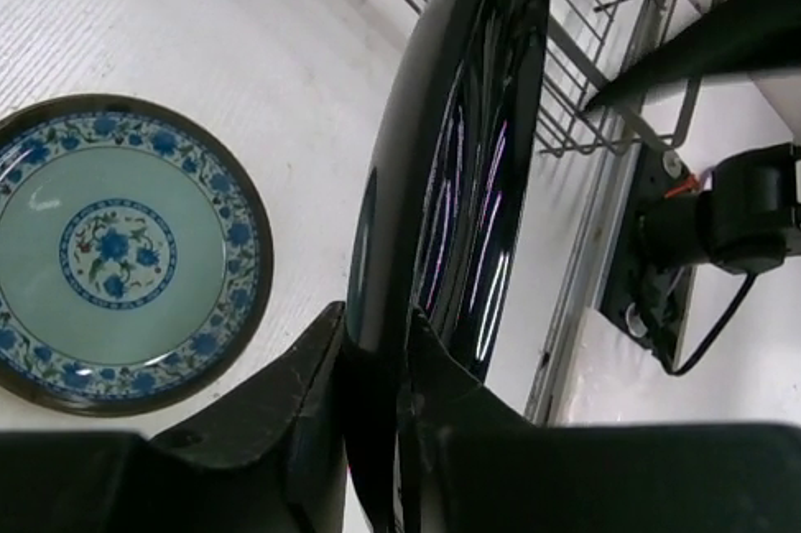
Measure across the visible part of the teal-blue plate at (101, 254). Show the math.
Physical size ≈ 14.6 cm
Edge pixels: (99, 96), (99, 413)
Size in the image = 413 - 96 = 317 px
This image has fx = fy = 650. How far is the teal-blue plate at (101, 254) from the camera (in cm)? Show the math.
Depth = focal length · physical size / size in the image = 650 · 14.6 / 317 = 29.9 cm
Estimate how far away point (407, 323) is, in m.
0.10
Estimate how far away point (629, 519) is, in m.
0.03
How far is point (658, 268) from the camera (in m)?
0.56
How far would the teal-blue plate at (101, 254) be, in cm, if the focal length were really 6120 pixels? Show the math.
Depth = focal length · physical size / size in the image = 6120 · 14.6 / 317 = 281.9 cm
